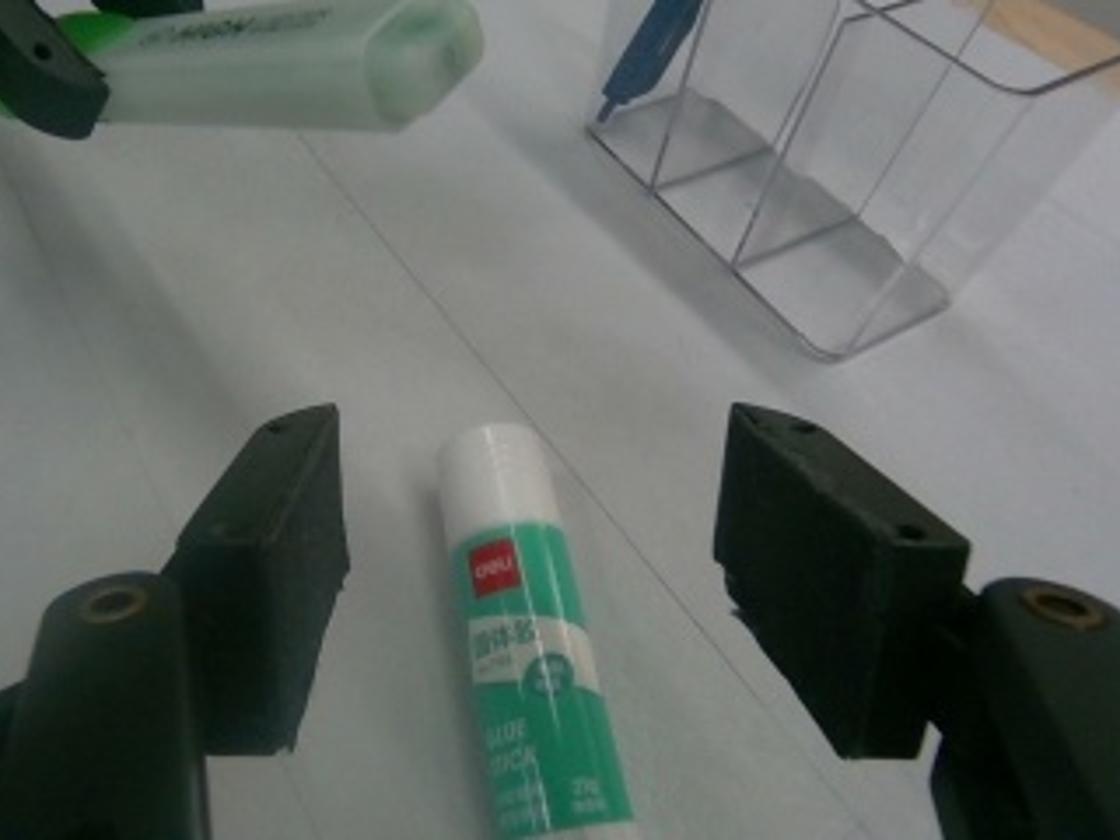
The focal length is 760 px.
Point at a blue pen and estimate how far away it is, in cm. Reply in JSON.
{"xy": [663, 40], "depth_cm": 24.6}
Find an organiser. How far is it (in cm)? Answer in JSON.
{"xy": [848, 131], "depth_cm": 18.2}
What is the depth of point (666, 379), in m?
0.214
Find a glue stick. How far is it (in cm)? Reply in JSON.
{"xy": [561, 796], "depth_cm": 12.9}
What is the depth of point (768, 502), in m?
0.087
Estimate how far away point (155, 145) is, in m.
0.260
